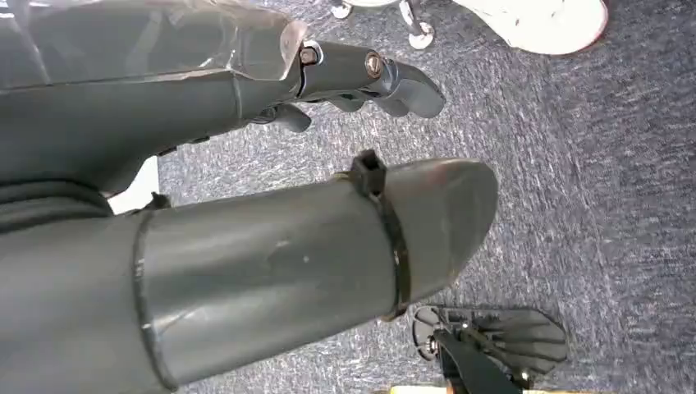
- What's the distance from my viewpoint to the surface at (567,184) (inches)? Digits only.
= 20.2
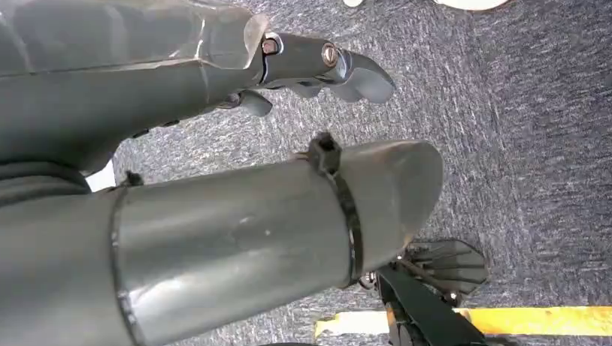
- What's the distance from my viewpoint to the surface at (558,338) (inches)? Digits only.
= 19.1
